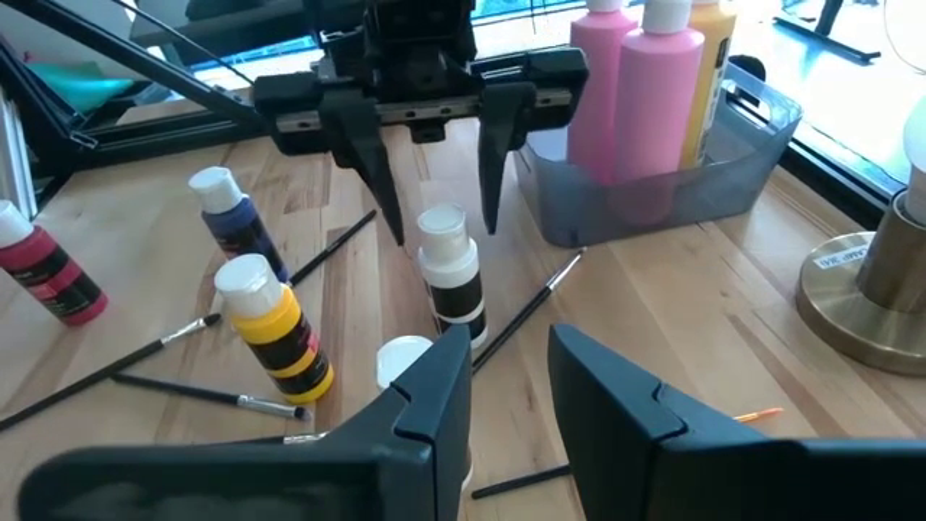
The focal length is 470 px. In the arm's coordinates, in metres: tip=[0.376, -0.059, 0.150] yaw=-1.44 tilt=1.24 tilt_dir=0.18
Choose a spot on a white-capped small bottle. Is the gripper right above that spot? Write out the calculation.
White-capped small bottle: at (449, 252)
Spot straight below the gripper: below the picture
Gap right in the picture: about -0.033 m
Gap up in the picture: about 0.121 m
Picture right, in the arm's axes = (cos(yaw), sin(yaw)) = (cos(-1.44), sin(-1.44)) = (0.130, -0.991)
Picture up, in the arm's axes = (-sin(yaw), cos(yaw)) = (0.991, 0.130)
Move = gap right * picture right + gap up * picture up = -0.033 * (0.130, -0.991) + 0.121 * (0.991, 0.130) = (0.116, 0.048) m
Target = tip + move = (0.376, -0.059) + (0.116, 0.048) = (0.492, -0.011) m
Length of the move = sqrt(0.116^2 + 0.048^2) = 0.126 m
Lined up (within 0.02 m)? 0.126 >= 0.02, so no
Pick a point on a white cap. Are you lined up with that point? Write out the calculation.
White cap: at (213, 185)
Spot straight below the gripper: below the picture
Gap right in the picture: about -0.189 m
Gap up in the picture: about 0.191 m
Picture right, in the arm's axes = (cos(yaw), sin(yaw)) = (cos(-1.44), sin(-1.44)) = (0.130, -0.991)
Picture up, in the arm's axes = (-sin(yaw), cos(yaw)) = (0.991, 0.130)
Move = gap right * picture right + gap up * picture up = -0.189 * (0.130, -0.991) + 0.191 * (0.991, 0.130) = (0.165, 0.212) m
Target = tip + move = (0.376, -0.059) + (0.165, 0.212) = (0.541, 0.153) m
Length of the move = sqrt(0.165^2 + 0.212^2) = 0.269 m
Lined up (within 0.02 m)? 0.269 >= 0.02, so no
